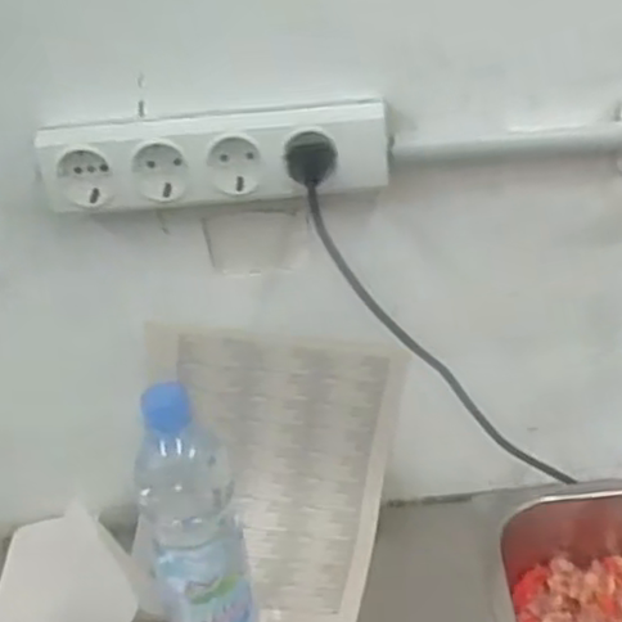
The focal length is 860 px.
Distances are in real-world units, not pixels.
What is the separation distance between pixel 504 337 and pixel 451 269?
3.24 inches

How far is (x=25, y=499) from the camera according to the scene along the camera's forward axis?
0.78 metres

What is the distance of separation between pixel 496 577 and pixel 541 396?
0.26 metres

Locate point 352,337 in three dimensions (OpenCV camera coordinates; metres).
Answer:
(0.034, 0.022, 0.697)

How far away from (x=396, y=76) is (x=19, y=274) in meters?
0.33

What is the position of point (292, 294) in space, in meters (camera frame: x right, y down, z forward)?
(-0.015, -0.013, 0.678)

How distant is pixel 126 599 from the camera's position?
0.68 m

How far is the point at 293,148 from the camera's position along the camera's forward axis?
0.59 meters

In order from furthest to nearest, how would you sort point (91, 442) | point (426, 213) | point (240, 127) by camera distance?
point (91, 442) → point (426, 213) → point (240, 127)

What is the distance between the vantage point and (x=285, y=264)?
0.68 meters

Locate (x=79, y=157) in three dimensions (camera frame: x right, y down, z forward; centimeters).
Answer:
(-15.8, -10.5, 59.7)

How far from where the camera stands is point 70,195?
607 mm

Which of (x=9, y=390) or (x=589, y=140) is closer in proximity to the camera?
(x=589, y=140)

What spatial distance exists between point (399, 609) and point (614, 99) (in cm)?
47.7

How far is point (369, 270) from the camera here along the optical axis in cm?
67.0

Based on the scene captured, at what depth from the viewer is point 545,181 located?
0.65 meters

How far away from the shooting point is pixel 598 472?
0.78 m

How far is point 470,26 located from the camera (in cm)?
61.3

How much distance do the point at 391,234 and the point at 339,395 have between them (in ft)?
0.52

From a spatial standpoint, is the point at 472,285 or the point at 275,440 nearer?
the point at 472,285

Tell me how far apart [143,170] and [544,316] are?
34.4cm

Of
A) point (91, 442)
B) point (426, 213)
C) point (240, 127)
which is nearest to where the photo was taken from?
point (240, 127)

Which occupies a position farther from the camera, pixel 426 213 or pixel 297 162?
pixel 426 213
